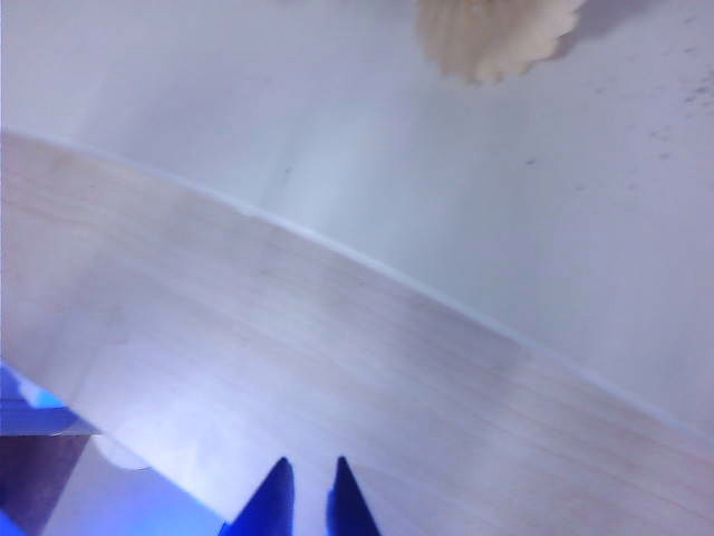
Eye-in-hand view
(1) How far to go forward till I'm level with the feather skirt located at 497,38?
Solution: Roughly 17.5 centimeters ahead of the tips.
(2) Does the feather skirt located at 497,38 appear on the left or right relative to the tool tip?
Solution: It's right for the feather skirt located at 497,38.
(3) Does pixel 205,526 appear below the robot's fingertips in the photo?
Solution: Yes.
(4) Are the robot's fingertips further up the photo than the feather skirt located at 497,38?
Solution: No.
